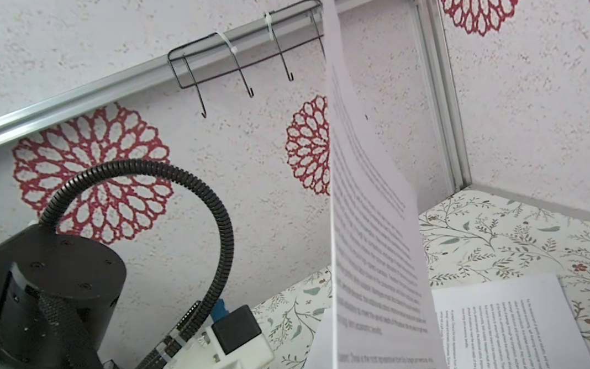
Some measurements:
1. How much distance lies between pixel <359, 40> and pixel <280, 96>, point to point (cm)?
Approx. 17.1 centimeters.
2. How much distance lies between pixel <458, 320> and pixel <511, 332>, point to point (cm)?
Approx. 5.9 centimeters.
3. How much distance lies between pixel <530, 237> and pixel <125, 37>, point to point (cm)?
Approx. 63.3 centimeters.
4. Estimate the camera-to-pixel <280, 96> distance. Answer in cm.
Approx. 65.6 centimeters.
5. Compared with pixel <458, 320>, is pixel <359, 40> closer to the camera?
No.
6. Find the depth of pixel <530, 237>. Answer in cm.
Approx. 47.3 centimeters.
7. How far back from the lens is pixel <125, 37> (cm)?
Approx. 59.2 centimeters.
